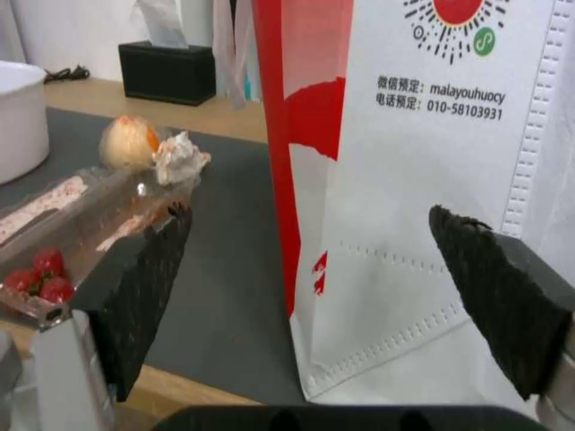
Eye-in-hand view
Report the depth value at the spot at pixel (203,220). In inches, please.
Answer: 14.8
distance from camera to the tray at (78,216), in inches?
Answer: 12.9
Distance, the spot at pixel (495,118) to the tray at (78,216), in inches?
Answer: 15.2
